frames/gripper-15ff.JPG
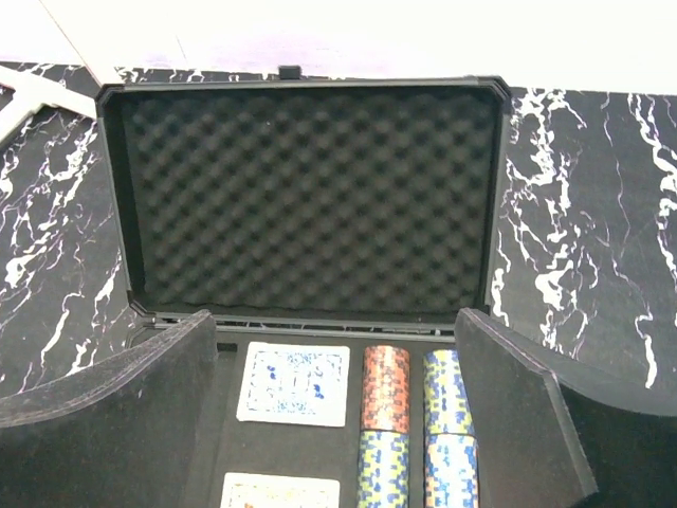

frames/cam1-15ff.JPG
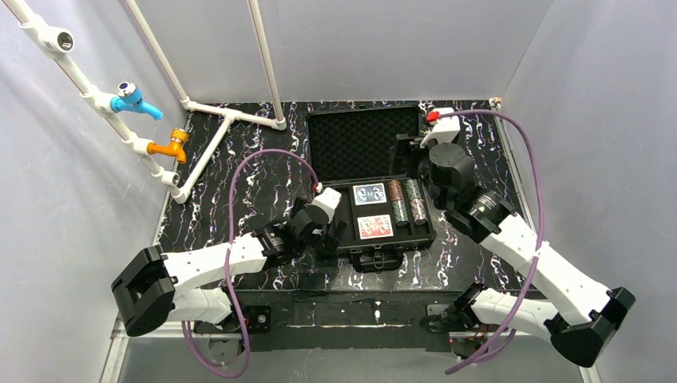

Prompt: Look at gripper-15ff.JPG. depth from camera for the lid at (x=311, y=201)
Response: about 40.5 cm

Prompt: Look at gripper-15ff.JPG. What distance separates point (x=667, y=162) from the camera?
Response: about 52.6 cm

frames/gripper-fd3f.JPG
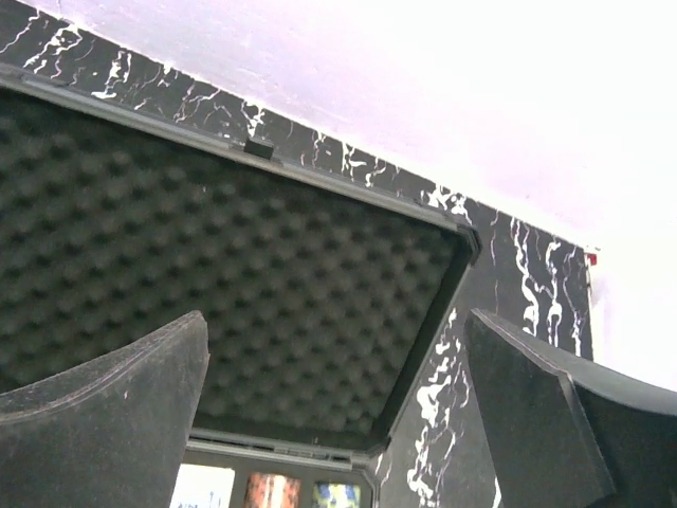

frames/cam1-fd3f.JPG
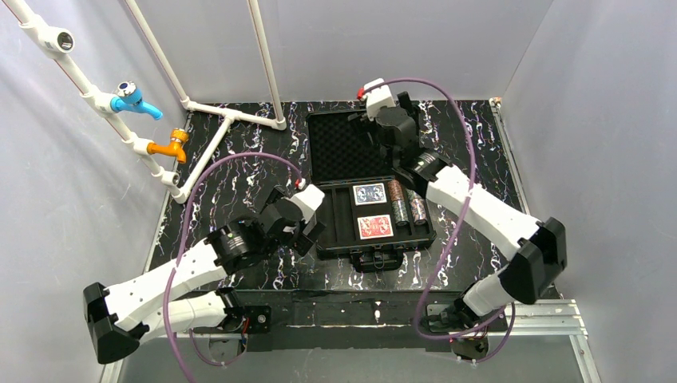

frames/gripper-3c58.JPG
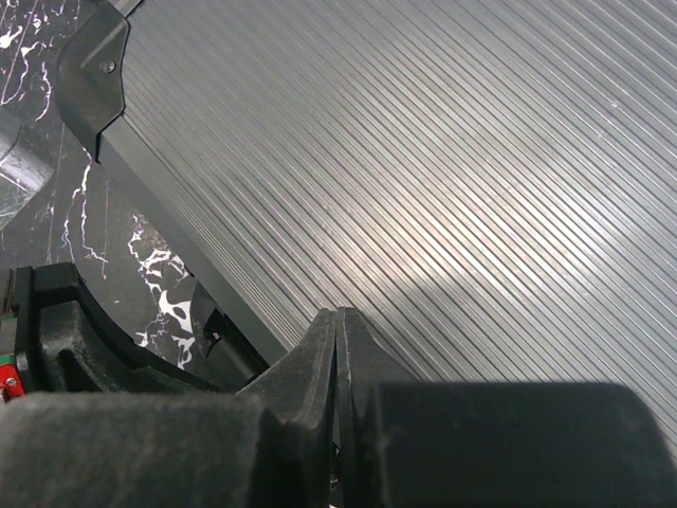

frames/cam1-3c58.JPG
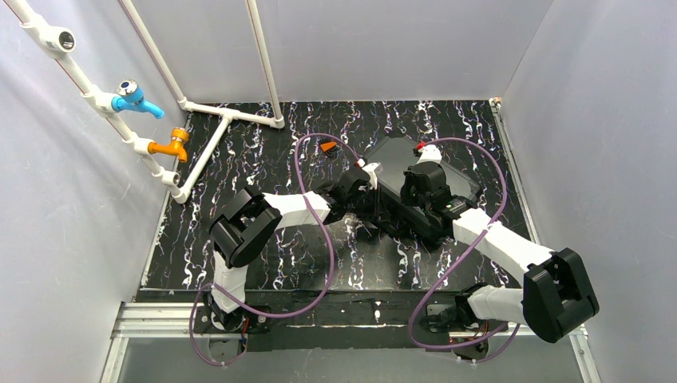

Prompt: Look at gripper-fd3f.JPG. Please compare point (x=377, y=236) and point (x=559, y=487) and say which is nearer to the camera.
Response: point (x=559, y=487)

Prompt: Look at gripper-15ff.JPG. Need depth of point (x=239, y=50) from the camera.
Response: about 64.6 cm

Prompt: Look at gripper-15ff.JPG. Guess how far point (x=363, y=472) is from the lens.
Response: about 34.7 cm

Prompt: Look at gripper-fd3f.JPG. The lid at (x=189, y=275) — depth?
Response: about 31.6 cm

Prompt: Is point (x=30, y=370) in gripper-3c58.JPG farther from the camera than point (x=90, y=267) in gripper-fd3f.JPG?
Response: no

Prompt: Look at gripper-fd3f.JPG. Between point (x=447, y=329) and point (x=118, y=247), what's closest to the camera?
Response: point (x=118, y=247)

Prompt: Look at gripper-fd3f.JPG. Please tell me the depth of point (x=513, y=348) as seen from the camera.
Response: about 10.6 cm

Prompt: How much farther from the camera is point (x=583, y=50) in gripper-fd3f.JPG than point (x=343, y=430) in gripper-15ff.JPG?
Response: 6.8 cm

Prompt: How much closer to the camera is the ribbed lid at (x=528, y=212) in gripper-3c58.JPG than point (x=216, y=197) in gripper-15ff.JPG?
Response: 26.8 cm

